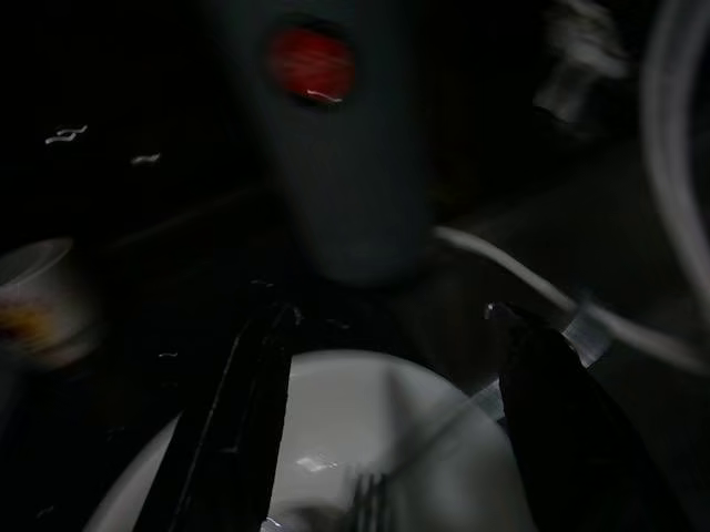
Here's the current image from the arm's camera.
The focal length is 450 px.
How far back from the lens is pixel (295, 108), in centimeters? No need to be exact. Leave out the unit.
25
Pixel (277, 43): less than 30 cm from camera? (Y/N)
Y
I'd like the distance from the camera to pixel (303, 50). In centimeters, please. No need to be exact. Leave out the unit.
23
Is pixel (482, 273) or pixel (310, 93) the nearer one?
pixel (310, 93)
